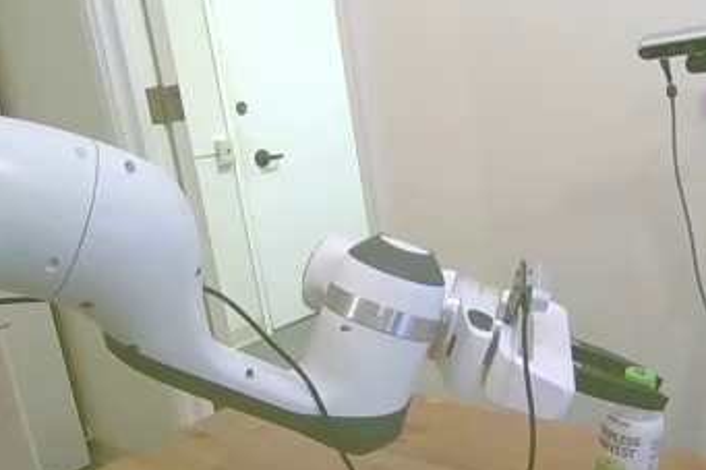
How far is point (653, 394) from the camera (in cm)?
75.5
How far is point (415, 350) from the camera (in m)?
0.664
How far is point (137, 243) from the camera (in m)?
0.508
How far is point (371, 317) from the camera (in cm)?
64.5
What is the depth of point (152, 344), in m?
0.549
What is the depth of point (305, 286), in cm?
74.7
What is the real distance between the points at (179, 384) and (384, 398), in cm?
16.4
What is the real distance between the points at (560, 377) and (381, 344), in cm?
15.9
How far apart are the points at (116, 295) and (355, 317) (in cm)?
19.3
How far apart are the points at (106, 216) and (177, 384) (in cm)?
13.8
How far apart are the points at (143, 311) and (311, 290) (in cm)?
22.5
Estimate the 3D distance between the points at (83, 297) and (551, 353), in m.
0.401
